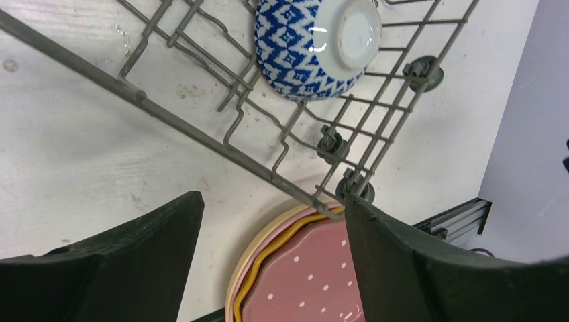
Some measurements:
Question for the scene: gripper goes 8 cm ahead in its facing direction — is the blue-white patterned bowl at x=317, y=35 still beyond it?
Yes.
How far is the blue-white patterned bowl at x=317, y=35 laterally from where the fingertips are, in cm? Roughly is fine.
Right: 3 cm.
